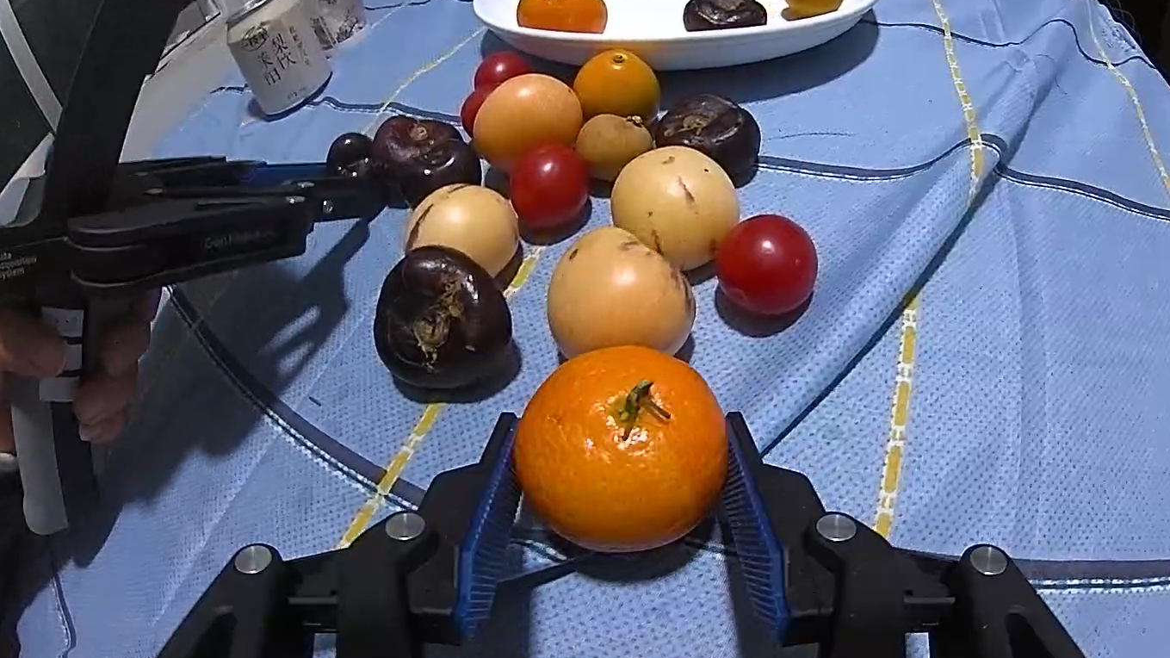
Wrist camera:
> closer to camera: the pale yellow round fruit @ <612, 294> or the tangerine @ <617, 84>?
the pale yellow round fruit
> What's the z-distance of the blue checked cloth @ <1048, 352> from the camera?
5.2 inches
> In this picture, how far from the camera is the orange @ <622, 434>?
3.9 inches
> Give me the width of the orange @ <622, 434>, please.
1.7 inches
